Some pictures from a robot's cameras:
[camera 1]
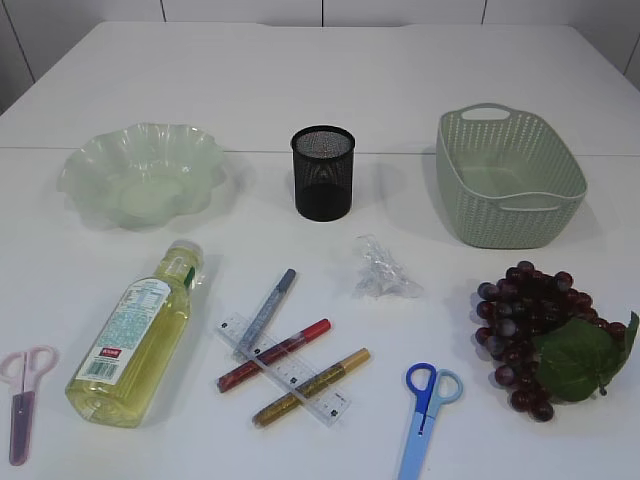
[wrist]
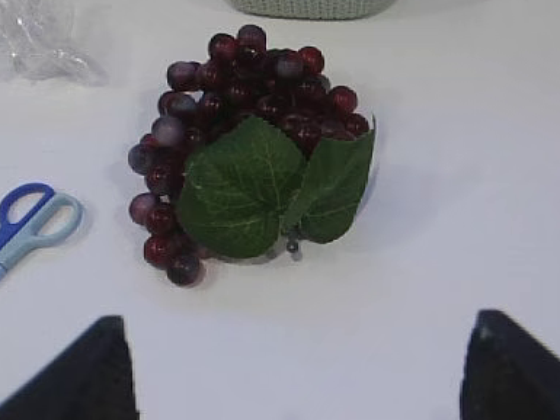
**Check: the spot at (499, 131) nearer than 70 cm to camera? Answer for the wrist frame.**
yep

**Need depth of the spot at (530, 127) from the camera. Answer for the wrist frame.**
The depth is 44 cm.

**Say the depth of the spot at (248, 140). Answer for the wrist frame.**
The spot at (248, 140) sits about 36 cm away.

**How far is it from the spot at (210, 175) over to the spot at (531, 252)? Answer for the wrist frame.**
roughly 18 cm

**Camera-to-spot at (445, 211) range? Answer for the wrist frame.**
About 40 cm from the camera.

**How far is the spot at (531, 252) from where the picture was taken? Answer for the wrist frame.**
39 cm, roughly.

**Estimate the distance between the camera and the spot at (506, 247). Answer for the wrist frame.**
The spot at (506, 247) sits about 39 cm away.

